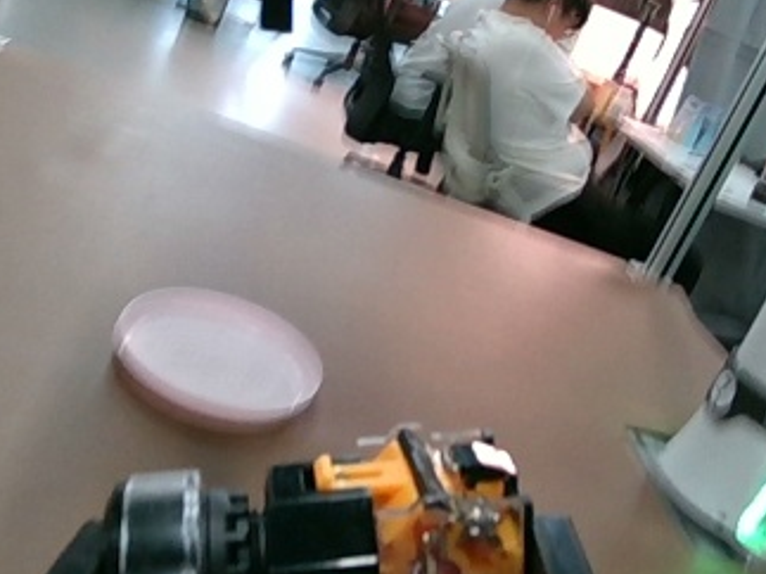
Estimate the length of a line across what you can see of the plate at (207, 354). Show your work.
Actual size ~ 17.7 cm
Edges: (117, 327), (313, 393)
Size in the image = sqrt((313 - 117)**2 + (393 - 327)**2) = 207 px
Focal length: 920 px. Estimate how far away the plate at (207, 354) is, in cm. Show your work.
Distance = focal length * actual size / size in the image = 920 * 17.7 / 207 = 78.7 cm
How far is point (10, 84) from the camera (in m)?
1.260
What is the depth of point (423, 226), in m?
1.371
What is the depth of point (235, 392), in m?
0.769
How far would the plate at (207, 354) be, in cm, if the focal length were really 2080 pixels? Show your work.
Distance = focal length * actual size / size in the image = 2080 * 17.7 / 207 = 177.9 cm
